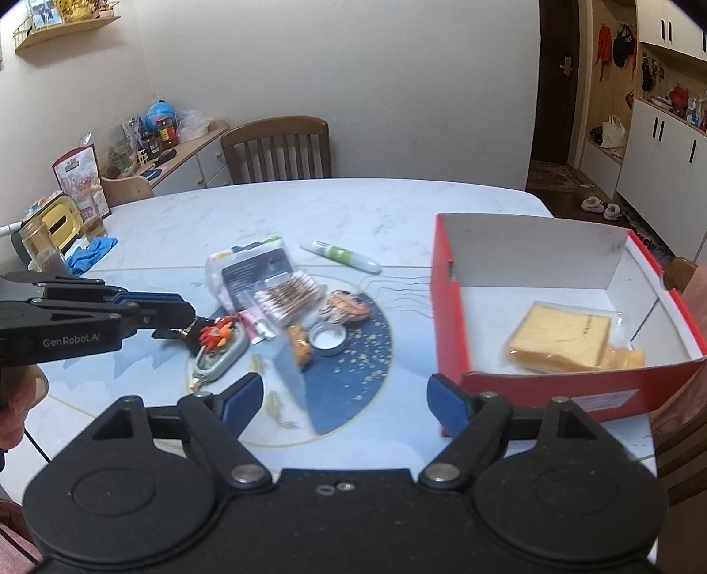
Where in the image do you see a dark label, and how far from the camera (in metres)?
(256, 270), 0.414 metres

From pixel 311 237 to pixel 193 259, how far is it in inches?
8.31

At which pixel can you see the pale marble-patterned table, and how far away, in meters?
[336, 212], 0.582 meters

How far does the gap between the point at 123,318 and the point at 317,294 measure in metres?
0.282

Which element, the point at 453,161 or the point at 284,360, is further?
the point at 453,161

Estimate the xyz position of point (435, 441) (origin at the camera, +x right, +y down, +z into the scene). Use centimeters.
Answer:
(8.0, 12.8, 27.5)

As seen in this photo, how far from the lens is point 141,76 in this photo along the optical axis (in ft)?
3.161

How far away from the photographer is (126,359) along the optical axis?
1.232ft

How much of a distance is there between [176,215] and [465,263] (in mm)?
628

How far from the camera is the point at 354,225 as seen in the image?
544 mm

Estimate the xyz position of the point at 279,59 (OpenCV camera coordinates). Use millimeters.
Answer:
(-264, -940, 1004)

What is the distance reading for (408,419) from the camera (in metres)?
0.295

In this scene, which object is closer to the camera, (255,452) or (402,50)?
(255,452)

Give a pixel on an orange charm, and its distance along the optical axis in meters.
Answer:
(216, 333), 0.354 meters

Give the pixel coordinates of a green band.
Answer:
(346, 256)

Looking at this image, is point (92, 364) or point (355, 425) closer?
point (355, 425)

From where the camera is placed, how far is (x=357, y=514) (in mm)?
45

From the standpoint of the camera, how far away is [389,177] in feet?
4.369

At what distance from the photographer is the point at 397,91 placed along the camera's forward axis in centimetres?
107.1

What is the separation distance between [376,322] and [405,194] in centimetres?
33.3

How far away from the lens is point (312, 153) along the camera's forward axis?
1.222m
